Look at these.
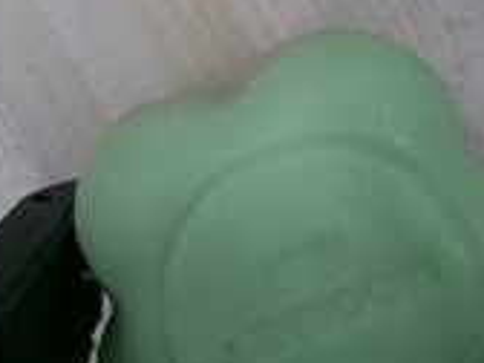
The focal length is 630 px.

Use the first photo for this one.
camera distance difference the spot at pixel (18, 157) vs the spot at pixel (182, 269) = 4.5 centimeters.
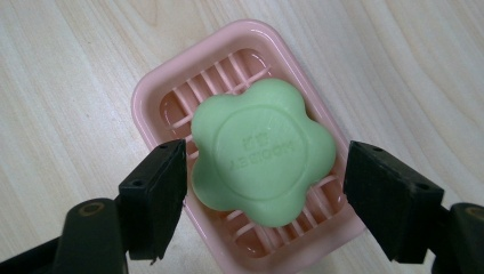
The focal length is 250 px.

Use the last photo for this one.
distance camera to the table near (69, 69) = 15.9 centimeters.
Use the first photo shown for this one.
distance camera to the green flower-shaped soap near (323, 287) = 6.3 centimeters.
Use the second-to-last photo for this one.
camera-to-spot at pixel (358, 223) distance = 6.2 centimeters.
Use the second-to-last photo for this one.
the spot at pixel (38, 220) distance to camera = 7.9 centimeters.
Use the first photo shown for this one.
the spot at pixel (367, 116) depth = 6.4 centimeters.
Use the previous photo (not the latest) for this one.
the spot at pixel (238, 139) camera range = 6.4 centimeters.
